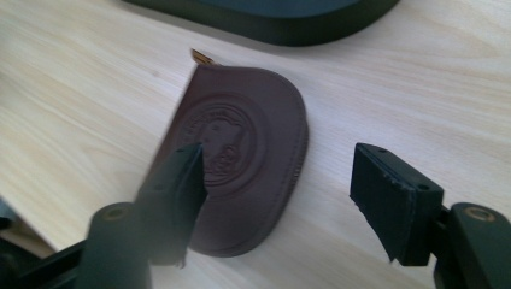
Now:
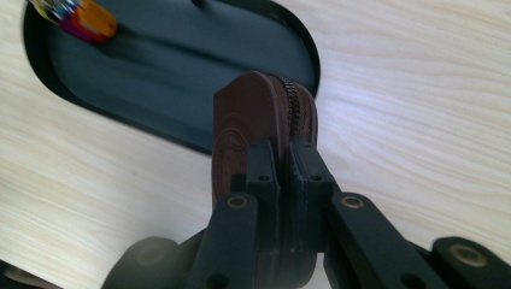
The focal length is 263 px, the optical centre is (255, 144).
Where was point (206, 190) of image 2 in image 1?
hidden
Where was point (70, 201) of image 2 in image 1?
[75, 110]
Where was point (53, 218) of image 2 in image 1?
[51, 130]
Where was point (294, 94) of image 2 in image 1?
moved
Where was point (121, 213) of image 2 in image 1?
[126, 125]
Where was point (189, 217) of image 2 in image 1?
hidden
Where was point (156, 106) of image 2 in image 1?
out of view
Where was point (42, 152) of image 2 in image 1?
[65, 55]
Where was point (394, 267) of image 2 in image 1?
on the gripper
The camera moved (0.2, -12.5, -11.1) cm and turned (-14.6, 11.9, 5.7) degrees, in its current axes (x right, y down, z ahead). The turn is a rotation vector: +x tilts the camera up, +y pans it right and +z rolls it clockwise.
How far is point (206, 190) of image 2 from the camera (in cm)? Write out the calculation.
In image 1: hidden, so can't triangulate
Depth ≈ 27.3 cm
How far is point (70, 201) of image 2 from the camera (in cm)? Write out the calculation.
In image 1: (75, 110)
Lens distortion: small
With the camera's turn undone = (75, 110) rotated by (14.6, -11.9, -5.7) degrees = (-45, 50)
Disparity in y = 50 - 201 = -151 px
Pixels from centre = 50 - 144 = -94 px
Depth = (focal length · move down - pixels from centre · move ahead) / disparity = (263 · (-12.5) - (-94) · (-11.1)) / (-151) = (-3287.5 - 1043.4) / (-151) = -4330.9 / (-151) = 28.7 cm
